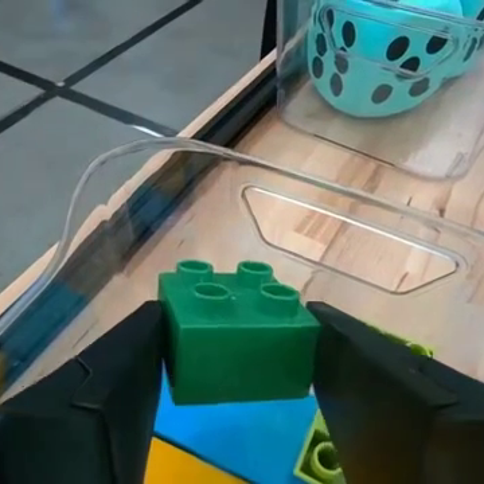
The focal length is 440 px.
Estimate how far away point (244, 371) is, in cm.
9.2
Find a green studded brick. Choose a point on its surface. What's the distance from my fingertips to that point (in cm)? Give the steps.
Where the fingertips would meet: pixel (239, 322), depth: about 11.0 cm
Green studded brick: pixel (238, 334), depth: about 8.9 cm
Forward = object depth - fingertip depth = 8.9 - 11.0 = -2.1 cm
Right of the fingertips: about -0.2 cm
Down from the fingertips: about -0.1 cm
Straight-line distance = sqrt(forward^2 + right^2 + down^2) = sqrt((-2.1)^2 + (-0.2)^2 + (-0.1)^2) = 2.1 cm
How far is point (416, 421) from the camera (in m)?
0.06
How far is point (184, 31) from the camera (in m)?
2.40
